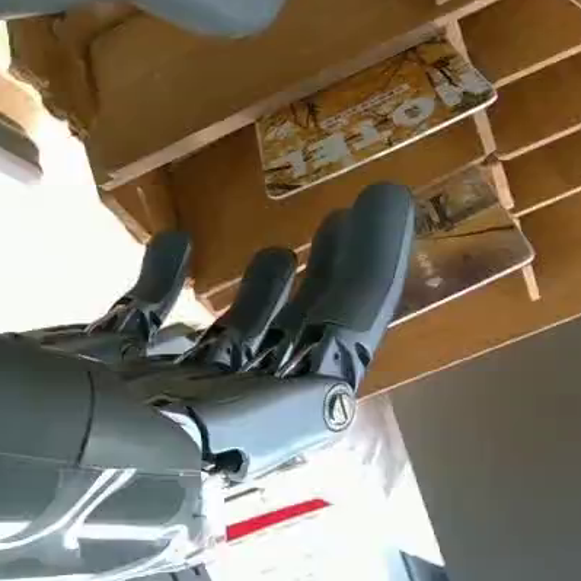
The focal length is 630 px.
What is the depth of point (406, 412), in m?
0.38
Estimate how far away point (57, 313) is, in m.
0.44
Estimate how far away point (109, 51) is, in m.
0.19
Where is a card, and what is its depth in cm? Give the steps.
Pixel: (423, 89)
Edge pixels: (263, 162), (474, 67)
Apparent size = √((474 − 263)² + (162 − 67)²) = 231 px
True size ≈ 5.4 cm
Depth = focal length × true size ÷ apparent size = 630 × 5.4 ÷ 231 = 14.7 cm
